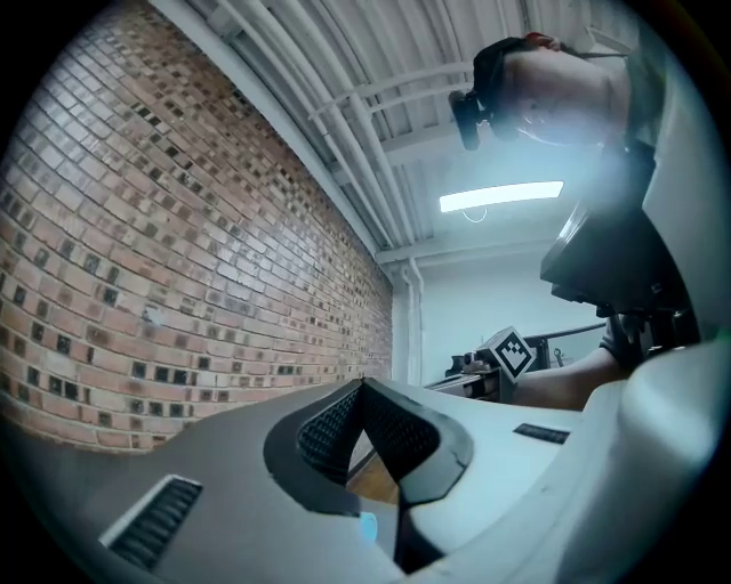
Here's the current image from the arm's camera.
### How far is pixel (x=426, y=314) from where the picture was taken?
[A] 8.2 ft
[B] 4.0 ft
[A] 8.2 ft

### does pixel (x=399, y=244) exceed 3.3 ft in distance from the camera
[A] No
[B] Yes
[B] Yes

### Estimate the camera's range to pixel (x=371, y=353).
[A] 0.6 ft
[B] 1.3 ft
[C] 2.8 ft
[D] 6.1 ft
[D] 6.1 ft

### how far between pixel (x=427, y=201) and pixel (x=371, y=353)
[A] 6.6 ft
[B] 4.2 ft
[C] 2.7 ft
[A] 6.6 ft

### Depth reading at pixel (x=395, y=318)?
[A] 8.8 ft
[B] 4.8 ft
[A] 8.8 ft

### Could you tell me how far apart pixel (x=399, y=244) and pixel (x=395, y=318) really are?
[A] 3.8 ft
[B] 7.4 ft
[A] 3.8 ft

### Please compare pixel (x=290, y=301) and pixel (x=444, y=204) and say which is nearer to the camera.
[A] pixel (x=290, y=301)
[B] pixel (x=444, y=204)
[A] pixel (x=290, y=301)

